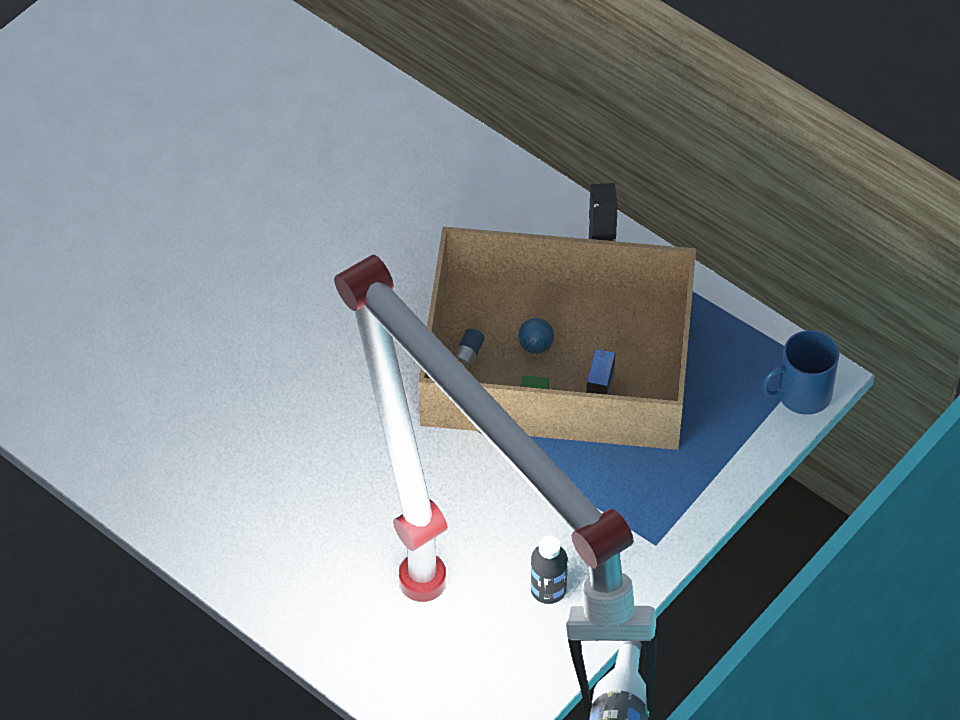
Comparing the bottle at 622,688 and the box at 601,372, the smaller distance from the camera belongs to the bottle.
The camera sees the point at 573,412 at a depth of 4.20 m.
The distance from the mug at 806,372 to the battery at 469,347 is 0.53 m.
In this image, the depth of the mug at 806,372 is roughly 4.33 m.
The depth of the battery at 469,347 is 4.32 m.
